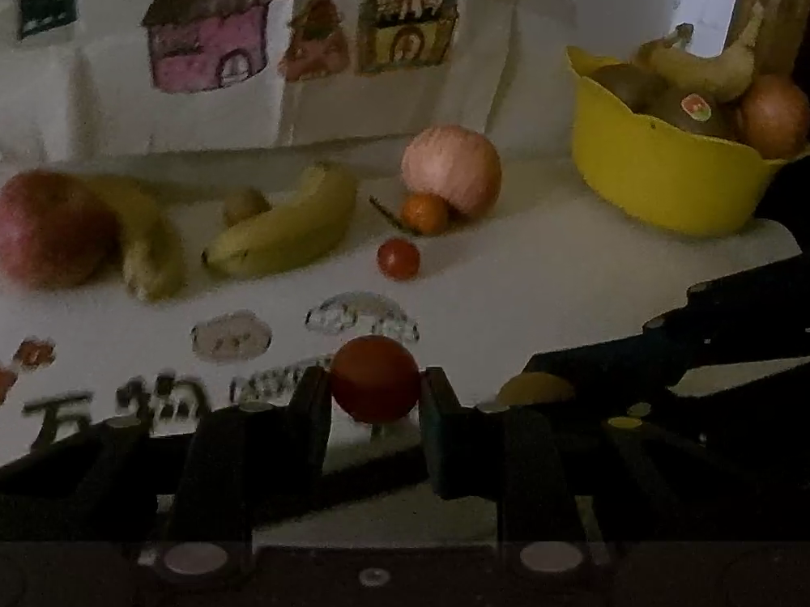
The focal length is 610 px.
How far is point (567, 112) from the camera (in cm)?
53.0
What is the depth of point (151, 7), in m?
0.324
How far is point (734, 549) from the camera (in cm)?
5.5
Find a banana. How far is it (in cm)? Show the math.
Location: (307, 226)
Endpoints: (270, 209), (310, 262)
Size in the image = √((310 - 270)² + (262 - 209)²) = 66 px
Real size ≈ 3.9 cm
Depth = focal length · real size / size in the image = 610 · 3.9 / 66 = 36.0 cm
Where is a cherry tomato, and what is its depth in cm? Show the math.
Location: (374, 372)
Endpoints: (375, 336), (375, 424)
Size in the image = 424 - 336 = 88 px
Real size ≈ 2.4 cm
Depth = focal length · real size / size in the image = 610 · 2.4 / 88 = 16.6 cm
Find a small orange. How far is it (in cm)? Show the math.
Location: (424, 211)
Endpoints: (400, 214), (449, 214)
Size in the image = 449 - 400 = 49 px
Real size ≈ 3.2 cm
Depth = focal length · real size / size in the image = 610 · 3.2 / 49 = 39.8 cm
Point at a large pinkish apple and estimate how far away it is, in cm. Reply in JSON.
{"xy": [50, 233], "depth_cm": 27.8}
